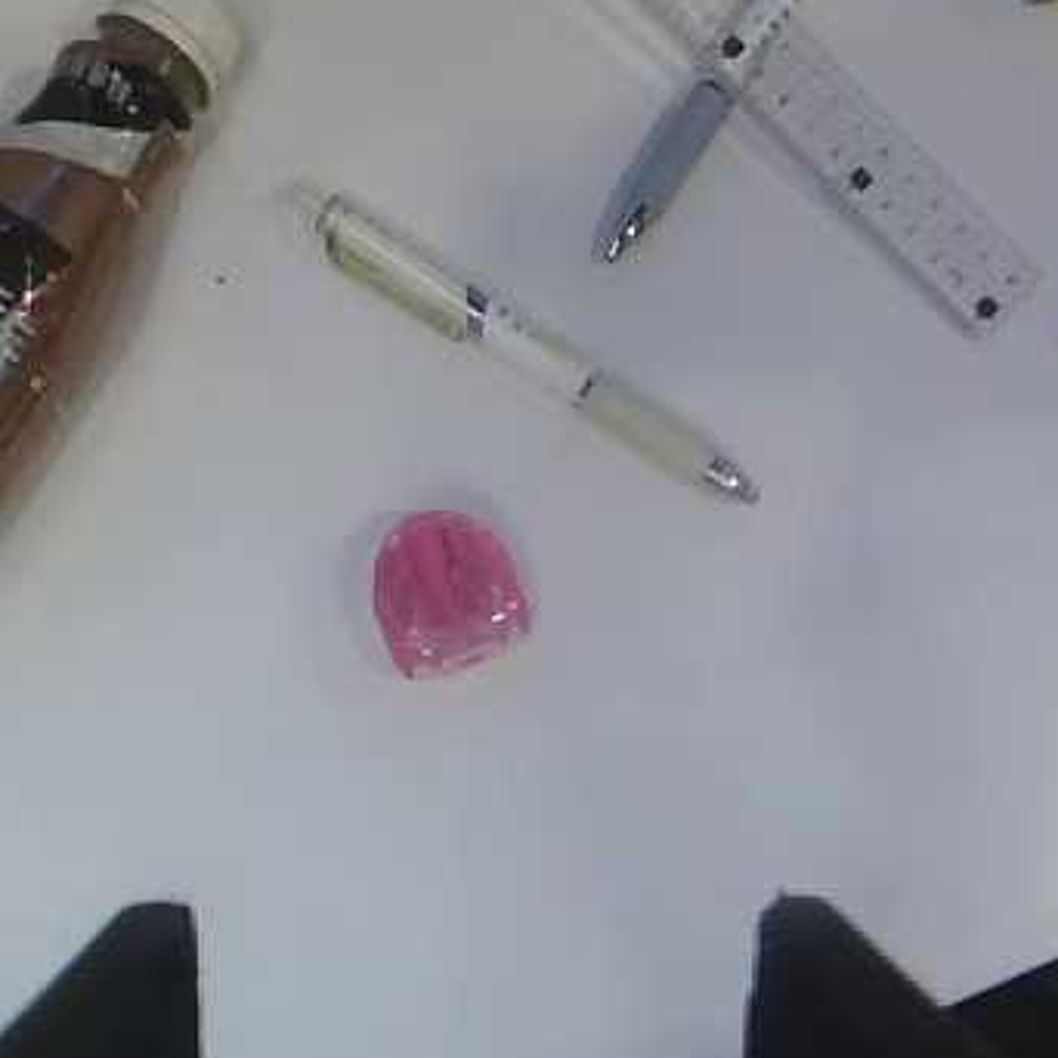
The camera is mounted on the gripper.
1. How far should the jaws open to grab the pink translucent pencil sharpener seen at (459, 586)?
4 centimetres
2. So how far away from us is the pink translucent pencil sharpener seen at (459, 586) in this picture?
39 centimetres
